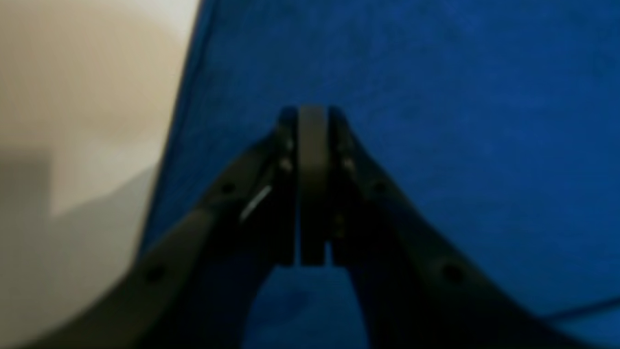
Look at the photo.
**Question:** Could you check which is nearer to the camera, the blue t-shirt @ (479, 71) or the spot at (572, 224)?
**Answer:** the blue t-shirt @ (479, 71)

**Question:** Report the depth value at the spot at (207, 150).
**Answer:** ~14.2 centimetres

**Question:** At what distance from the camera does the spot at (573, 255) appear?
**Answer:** ~20.8 centimetres

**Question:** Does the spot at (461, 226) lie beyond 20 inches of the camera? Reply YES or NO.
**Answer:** NO

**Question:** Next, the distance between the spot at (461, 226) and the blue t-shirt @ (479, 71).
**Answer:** ~7.4 centimetres

